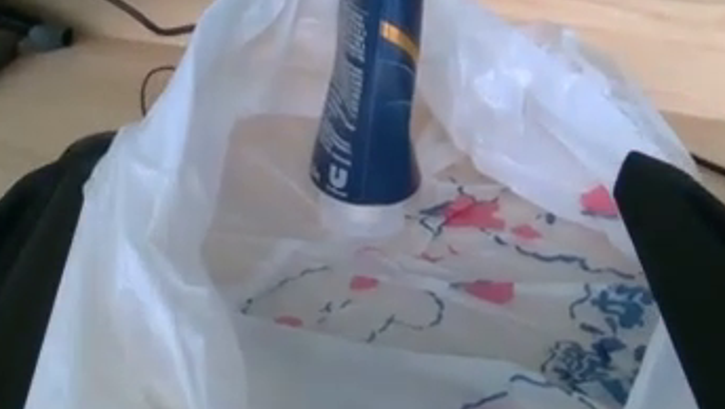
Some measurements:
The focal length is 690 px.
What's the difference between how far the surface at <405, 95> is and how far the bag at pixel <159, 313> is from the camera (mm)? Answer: 88 mm more distance.
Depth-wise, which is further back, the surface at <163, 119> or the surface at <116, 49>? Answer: That's the surface at <116, 49>.
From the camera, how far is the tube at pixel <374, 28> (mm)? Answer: Around 295 mm.
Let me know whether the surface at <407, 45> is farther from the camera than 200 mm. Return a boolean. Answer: True
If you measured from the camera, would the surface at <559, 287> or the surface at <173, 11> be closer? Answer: The surface at <559, 287> is nearer the lens.
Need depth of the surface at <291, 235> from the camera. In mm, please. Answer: 357 mm, roughly.
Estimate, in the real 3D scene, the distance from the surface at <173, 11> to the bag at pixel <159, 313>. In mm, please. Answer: Roughly 455 mm.
